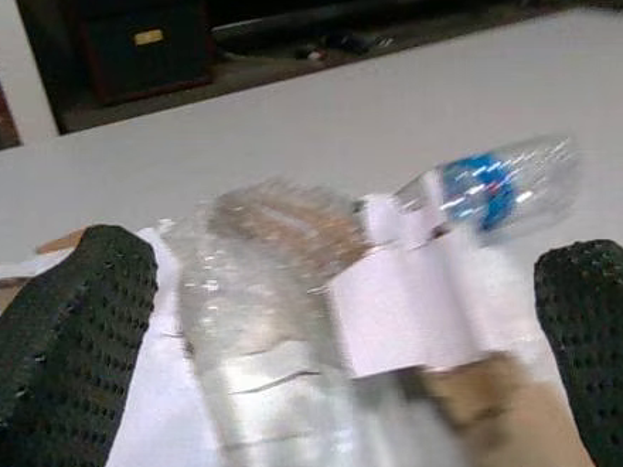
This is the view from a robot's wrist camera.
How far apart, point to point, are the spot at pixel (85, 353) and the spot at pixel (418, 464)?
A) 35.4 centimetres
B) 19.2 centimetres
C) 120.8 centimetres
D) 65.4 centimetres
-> B) 19.2 centimetres
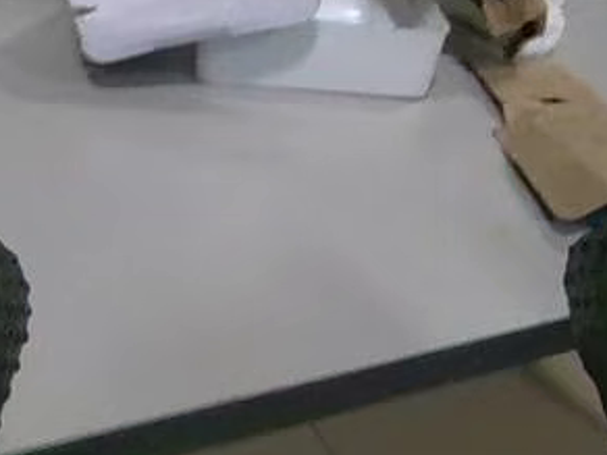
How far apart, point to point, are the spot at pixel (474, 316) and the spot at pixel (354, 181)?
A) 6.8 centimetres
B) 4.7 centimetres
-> A) 6.8 centimetres
